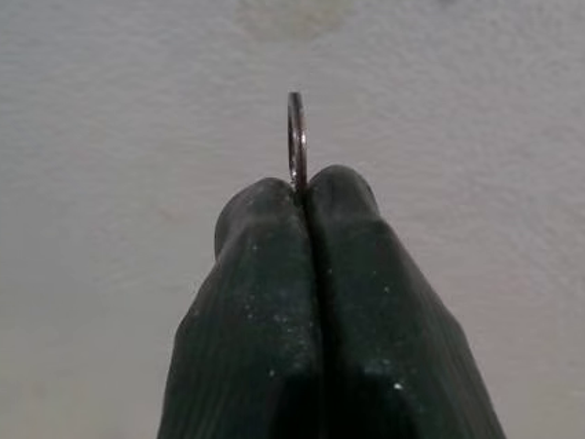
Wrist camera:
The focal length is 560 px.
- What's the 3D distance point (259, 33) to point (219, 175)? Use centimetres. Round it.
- I get 6 cm.
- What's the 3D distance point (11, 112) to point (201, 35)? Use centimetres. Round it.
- I get 8 cm.
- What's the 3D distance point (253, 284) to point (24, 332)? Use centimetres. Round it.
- I get 26 cm.
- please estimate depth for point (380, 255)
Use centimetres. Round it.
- Depth: 7 cm.
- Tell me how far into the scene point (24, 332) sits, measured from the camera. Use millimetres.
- Its depth is about 283 mm.
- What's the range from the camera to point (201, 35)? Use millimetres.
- 179 mm.
